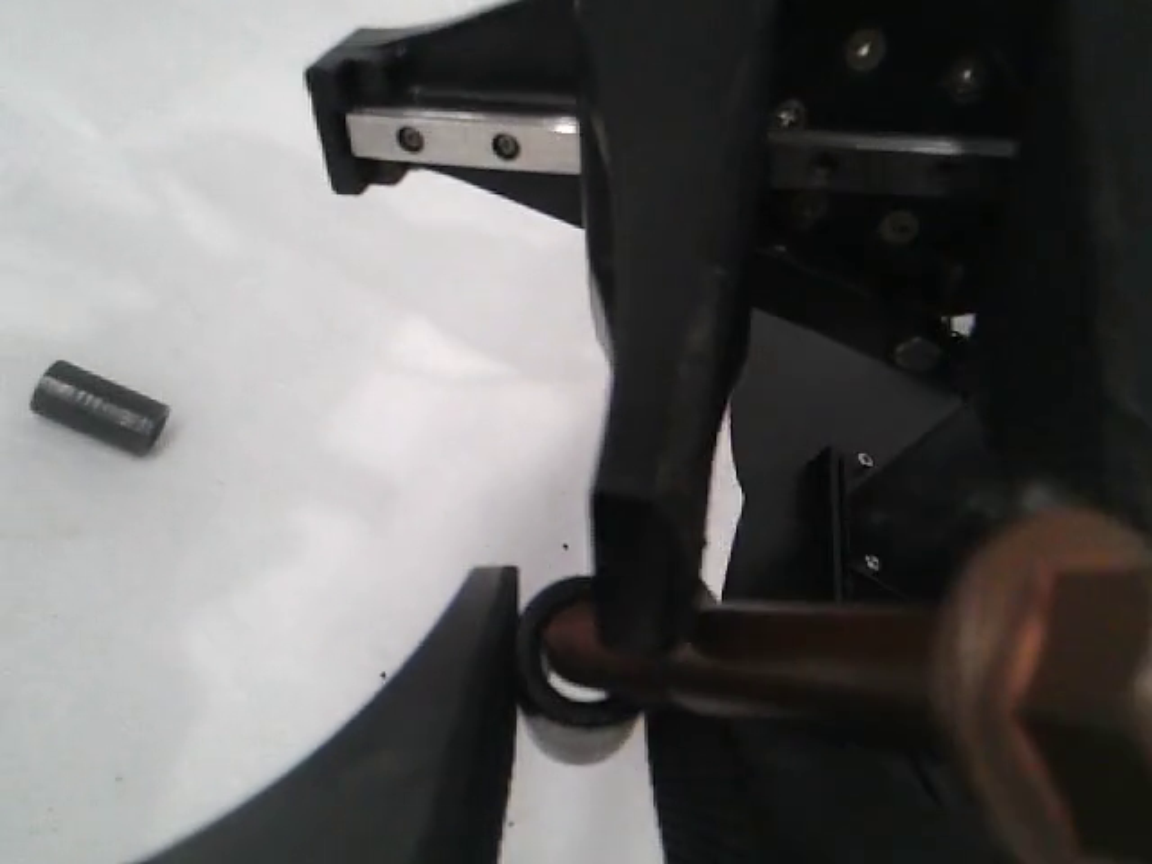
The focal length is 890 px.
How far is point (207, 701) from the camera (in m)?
0.228
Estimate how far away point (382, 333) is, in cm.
33.9
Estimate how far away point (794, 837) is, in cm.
6.2
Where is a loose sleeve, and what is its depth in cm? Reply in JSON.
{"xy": [99, 405], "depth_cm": 25.4}
